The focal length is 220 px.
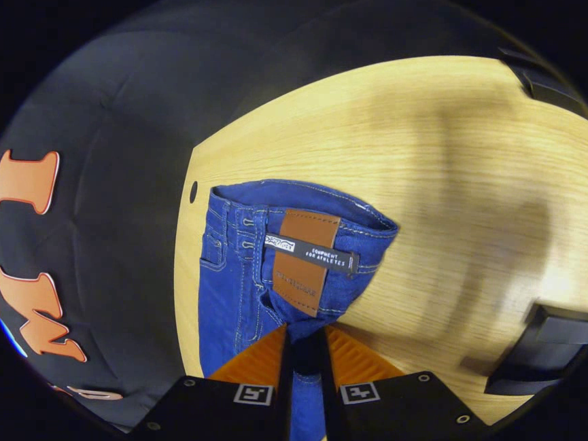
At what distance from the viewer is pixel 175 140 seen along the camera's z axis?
1.708 ft

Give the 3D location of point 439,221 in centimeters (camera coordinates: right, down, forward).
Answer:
(7.9, -0.1, 9.9)

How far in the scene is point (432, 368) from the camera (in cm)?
7.8

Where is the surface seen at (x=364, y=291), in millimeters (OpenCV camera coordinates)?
(45, 50, 126)

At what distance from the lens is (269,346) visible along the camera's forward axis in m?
0.104

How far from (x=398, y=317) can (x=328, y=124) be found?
6.96 inches

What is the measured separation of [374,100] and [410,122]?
4.3 centimetres

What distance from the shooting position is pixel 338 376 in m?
0.069

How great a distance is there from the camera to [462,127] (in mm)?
90

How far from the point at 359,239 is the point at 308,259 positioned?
0.109 ft

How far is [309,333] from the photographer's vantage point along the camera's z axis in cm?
12.1

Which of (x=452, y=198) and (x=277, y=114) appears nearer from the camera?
(x=452, y=198)

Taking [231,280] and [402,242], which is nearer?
[402,242]

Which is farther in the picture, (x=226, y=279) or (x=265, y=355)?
(x=226, y=279)

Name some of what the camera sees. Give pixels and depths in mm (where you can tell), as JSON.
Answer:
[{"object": "jeans", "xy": [297, 250]}, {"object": "table", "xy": [440, 189], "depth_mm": 101}]

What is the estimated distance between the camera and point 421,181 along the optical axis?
11.0 centimetres

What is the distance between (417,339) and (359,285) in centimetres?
5.3

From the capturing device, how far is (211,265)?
27.6 centimetres
